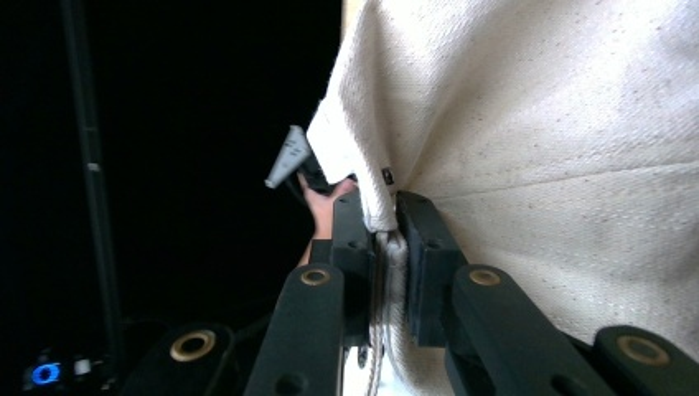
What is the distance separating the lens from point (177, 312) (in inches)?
47.32

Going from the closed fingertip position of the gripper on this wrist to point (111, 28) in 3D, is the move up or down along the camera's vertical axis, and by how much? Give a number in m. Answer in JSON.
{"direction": "up", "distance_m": 0.451}

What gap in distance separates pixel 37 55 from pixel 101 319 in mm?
768

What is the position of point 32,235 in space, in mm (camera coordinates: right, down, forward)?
(-854, 101, 959)

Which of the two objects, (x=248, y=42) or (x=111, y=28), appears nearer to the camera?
(x=111, y=28)

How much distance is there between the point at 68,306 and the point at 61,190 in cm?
35.3

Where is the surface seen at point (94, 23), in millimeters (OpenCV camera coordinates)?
(-653, -447, 914)

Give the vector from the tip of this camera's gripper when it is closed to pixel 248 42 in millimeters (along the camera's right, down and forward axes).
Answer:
(-321, -488, 994)

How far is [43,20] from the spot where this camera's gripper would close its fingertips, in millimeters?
1146

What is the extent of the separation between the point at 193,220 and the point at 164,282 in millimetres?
225

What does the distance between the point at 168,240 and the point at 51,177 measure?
0.348 meters

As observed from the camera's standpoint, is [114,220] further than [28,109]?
Yes

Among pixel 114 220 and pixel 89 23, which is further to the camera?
pixel 114 220

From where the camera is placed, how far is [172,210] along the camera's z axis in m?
1.131

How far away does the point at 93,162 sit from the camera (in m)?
0.989

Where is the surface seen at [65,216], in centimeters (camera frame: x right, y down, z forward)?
(-79.0, 5.4, 99.0)

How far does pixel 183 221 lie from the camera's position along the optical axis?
1156 mm

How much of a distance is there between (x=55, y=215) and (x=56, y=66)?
0.393m

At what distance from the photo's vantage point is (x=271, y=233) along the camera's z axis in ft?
4.246

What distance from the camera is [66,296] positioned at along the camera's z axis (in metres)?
1.043

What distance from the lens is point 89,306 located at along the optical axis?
108.4 cm

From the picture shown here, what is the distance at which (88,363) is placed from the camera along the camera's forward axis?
44.25 inches

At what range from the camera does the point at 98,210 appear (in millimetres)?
1026

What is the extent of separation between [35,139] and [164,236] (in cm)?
41.4
